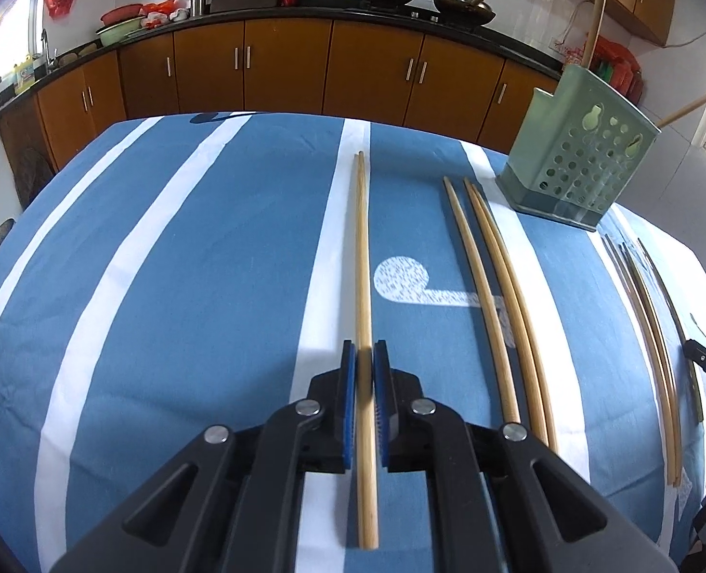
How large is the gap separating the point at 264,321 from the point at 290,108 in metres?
1.325

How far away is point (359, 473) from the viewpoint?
0.320 ft

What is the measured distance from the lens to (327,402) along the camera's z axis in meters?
0.080

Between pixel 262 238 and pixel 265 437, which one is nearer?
pixel 265 437

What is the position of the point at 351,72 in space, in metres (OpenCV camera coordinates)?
(-0.016, -0.890, 1.001)

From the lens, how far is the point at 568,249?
0.673 ft

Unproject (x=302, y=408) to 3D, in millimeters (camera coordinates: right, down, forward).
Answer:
(-14, 33, 74)

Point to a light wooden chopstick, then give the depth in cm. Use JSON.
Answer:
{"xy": [364, 262], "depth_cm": 15.9}

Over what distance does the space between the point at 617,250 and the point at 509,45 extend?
1.781 metres

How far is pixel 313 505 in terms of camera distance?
0.290 ft

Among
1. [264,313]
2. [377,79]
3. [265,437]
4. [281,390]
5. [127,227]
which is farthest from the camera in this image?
[377,79]

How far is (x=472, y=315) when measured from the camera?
0.151 meters

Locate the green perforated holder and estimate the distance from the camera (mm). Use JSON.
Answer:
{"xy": [576, 171], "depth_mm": 184}

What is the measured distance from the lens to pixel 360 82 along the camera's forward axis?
1.039 meters

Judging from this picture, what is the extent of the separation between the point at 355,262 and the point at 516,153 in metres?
0.187

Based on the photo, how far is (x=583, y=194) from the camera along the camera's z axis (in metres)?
0.201

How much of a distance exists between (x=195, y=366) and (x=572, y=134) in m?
0.287

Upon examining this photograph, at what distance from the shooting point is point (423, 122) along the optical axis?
1175 millimetres

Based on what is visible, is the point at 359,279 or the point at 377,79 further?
the point at 377,79
